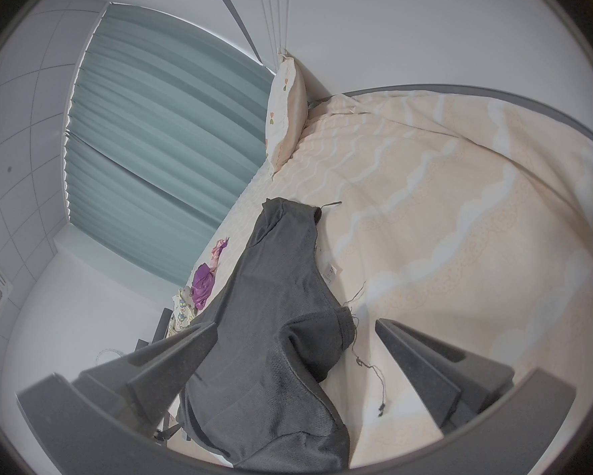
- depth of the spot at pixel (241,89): 112.2 cm.
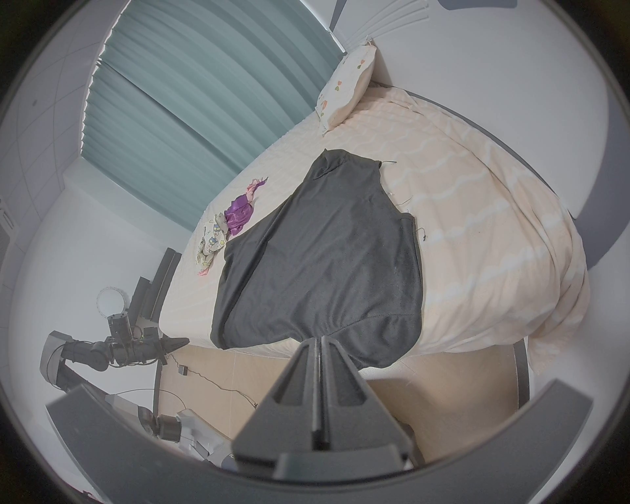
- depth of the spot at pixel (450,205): 20.8 cm.
